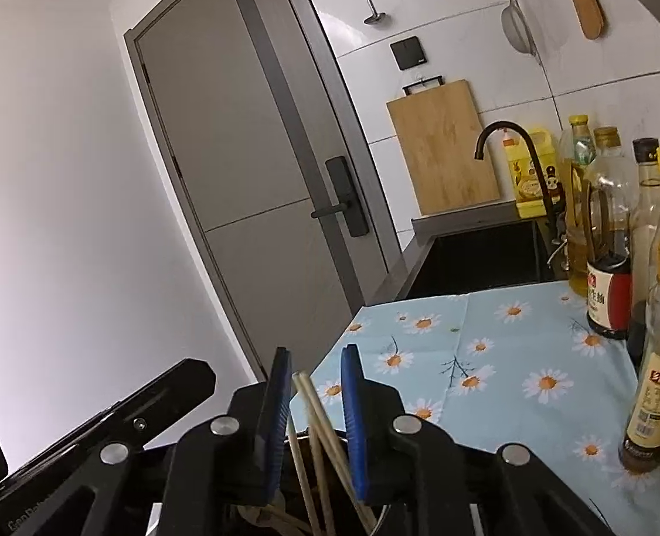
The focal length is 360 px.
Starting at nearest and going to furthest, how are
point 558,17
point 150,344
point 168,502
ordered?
point 168,502
point 558,17
point 150,344

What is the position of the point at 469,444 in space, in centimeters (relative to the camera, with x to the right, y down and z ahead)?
(14.6, 18.1, 31.8)

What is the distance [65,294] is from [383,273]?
119.0 centimetres

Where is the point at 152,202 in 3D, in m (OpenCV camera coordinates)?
(-0.803, -0.297, 1.473)

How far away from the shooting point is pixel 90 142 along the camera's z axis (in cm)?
121.1

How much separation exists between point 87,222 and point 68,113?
49.7cm

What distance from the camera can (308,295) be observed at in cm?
146.4

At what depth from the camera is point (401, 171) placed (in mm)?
1088

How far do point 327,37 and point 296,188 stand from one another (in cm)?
56.0

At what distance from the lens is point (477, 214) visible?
0.999 m

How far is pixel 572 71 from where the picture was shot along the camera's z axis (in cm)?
51.6

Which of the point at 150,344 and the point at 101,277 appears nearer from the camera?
the point at 101,277

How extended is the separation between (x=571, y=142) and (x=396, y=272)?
1.720ft

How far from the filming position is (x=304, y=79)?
1099 millimetres

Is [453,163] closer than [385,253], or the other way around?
[453,163]

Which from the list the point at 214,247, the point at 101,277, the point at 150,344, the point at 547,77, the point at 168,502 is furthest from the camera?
the point at 214,247

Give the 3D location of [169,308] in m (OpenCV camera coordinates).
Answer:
(-0.711, 0.180, 1.485)

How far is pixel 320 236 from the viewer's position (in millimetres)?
1331

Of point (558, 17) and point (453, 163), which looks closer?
point (558, 17)

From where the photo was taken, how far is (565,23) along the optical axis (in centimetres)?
41.8

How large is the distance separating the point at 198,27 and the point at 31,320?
1.302 metres

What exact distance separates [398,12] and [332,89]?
1.118 ft

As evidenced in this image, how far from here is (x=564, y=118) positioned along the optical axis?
0.738 metres
